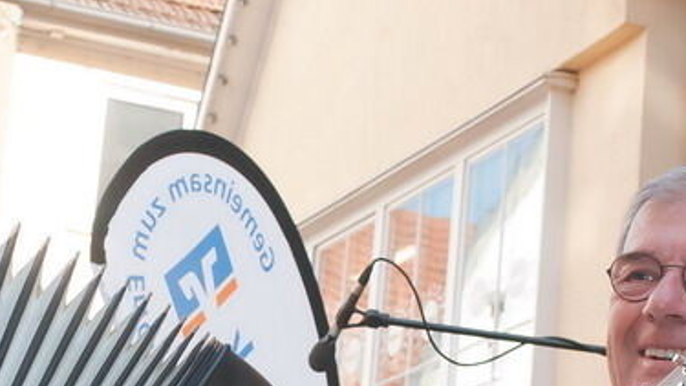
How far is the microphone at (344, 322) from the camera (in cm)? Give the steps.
Edges: (375, 260), (309, 365)
Physical size across the line of sight ~ 30.7 cm
Apparent size = sqrt((375 - 309)**2 + (365 - 260)**2) = 124 px
Focal length ~ 1940 px
Distance = focal length * physical size / apparent size = 1940 * 30.7 / 124 = 480.3 cm
